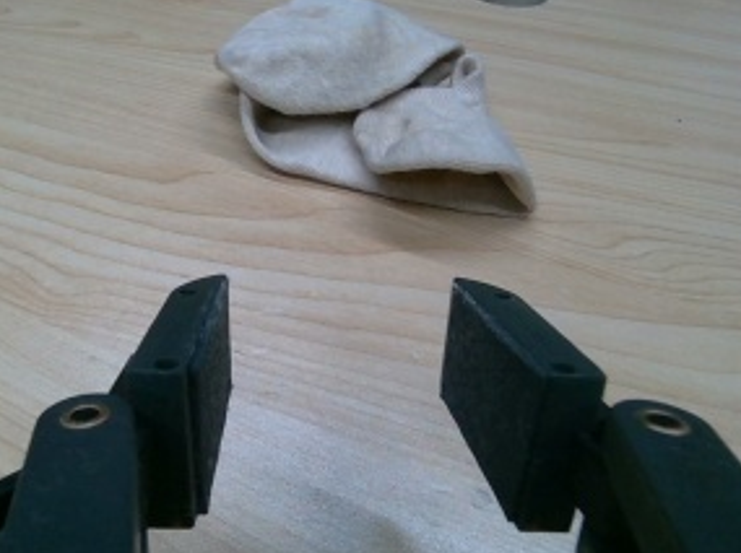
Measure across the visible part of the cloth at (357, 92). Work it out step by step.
Physical size ~ 10.7 cm
Edges: (217, 58), (499, 128)
Size in pixels = sqrt((499 - 217)**2 + (128 - 58)**2) = 291 px
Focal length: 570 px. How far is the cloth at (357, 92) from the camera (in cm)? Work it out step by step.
Depth = focal length * physical size / size in pixels = 570 * 10.7 / 291 = 21.0 cm
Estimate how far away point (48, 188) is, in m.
0.207
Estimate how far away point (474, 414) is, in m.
0.090
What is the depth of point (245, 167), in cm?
21.6
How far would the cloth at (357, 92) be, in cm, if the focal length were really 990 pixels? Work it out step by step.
Depth = focal length * physical size / size in pixels = 990 * 10.7 / 291 = 36.4 cm
